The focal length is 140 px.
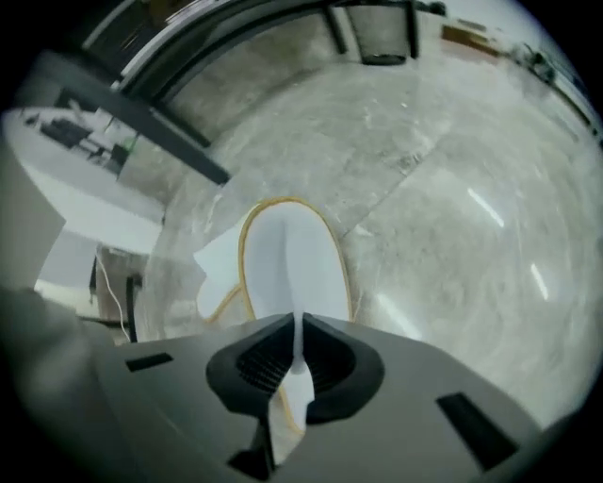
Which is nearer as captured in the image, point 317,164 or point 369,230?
point 369,230

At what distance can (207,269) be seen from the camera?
0.196 metres

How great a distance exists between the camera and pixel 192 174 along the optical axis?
1.686 feet

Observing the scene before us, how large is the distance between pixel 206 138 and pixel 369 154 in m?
0.752

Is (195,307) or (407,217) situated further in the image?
(195,307)

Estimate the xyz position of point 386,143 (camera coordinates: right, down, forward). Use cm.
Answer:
(14.2, -16.5, 18.4)

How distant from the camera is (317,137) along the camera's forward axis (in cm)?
24.9

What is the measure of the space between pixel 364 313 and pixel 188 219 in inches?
20.89

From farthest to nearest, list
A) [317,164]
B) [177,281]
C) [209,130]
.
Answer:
[209,130] > [177,281] > [317,164]

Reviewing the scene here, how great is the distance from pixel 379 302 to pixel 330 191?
16.4 centimetres

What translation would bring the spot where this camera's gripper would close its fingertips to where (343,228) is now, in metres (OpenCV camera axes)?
(0.062, -0.072, 0.073)

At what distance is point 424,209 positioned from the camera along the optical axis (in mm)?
142

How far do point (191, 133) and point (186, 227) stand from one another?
476 millimetres

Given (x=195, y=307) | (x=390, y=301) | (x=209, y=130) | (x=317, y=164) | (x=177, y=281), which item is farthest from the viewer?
(x=209, y=130)

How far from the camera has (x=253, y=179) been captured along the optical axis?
0.945 ft

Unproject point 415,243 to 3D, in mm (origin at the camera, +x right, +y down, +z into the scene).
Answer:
(134, 1, 138)

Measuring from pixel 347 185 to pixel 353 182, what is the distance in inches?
0.42

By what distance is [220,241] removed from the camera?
0.193 m

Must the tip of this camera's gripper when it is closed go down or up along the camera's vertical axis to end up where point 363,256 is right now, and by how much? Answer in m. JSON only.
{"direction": "up", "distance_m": 0.038}

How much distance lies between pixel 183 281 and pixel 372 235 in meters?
0.458

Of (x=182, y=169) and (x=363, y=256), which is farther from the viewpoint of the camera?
(x=182, y=169)

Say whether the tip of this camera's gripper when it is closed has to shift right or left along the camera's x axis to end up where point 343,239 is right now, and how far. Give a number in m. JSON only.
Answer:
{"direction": "right", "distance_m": 0.061}

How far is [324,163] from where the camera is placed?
0.725 ft

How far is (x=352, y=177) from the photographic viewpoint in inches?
7.59

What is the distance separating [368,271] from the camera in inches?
6.05

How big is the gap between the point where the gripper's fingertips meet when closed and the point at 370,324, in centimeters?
9.8

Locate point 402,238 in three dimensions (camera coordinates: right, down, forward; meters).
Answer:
(0.120, -0.006, 0.146)
